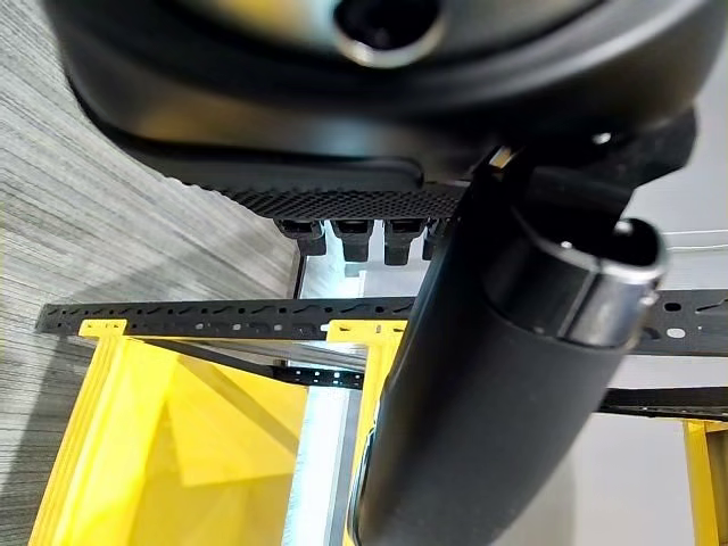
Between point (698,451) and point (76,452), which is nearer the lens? point (76,452)
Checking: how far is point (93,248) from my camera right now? 54.6 cm
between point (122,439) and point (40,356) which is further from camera point (40,356)
